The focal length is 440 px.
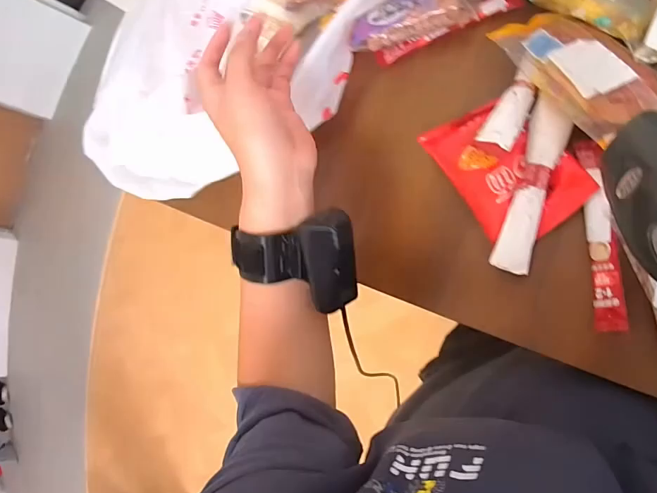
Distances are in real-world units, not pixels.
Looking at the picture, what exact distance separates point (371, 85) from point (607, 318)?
296 millimetres

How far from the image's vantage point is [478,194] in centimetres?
31.5

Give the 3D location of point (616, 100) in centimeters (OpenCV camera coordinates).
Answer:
(18.6, -10.8, 23.7)

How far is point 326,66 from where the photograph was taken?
0.364 m

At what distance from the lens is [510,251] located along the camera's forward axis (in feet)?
0.960

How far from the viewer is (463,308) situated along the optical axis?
324mm

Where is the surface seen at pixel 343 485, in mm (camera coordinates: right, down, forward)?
(2, 122, 201)

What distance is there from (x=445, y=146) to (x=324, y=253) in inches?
5.56

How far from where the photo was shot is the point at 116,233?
67.04 inches

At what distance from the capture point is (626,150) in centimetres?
17.7

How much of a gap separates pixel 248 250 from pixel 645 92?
0.297m

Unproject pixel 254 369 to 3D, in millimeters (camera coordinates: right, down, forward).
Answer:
(-60, 91, 326)

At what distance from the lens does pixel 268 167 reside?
28.3 cm

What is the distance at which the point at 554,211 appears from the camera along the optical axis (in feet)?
0.960

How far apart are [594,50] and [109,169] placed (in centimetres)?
48.8

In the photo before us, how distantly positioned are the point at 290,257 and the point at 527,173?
7.11 inches

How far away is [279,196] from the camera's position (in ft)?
0.939
